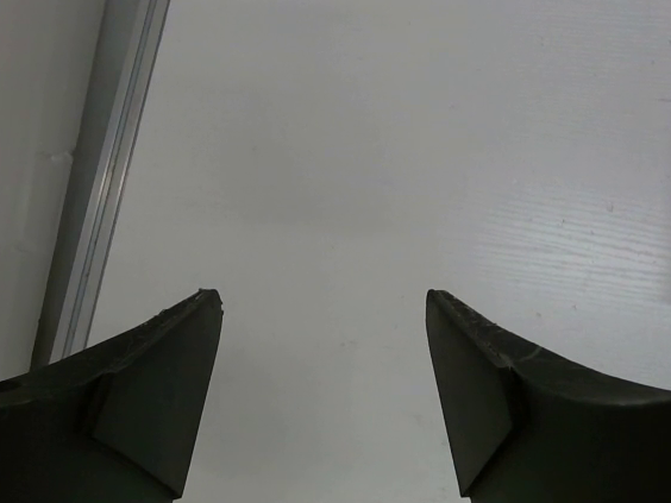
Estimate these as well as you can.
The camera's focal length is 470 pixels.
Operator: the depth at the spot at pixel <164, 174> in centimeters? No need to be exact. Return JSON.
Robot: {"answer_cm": 38}
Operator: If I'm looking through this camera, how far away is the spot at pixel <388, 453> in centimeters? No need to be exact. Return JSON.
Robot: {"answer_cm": 32}
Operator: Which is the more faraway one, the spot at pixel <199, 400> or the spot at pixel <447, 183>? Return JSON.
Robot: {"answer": "spot at pixel <447, 183>"}
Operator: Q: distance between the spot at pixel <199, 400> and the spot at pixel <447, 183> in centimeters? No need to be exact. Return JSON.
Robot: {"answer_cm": 26}
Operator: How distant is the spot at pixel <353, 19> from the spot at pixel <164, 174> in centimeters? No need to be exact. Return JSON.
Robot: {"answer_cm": 20}
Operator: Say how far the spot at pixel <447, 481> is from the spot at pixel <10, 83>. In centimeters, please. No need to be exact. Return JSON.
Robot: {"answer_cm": 44}
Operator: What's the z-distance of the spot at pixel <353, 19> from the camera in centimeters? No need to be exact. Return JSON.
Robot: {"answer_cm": 37}
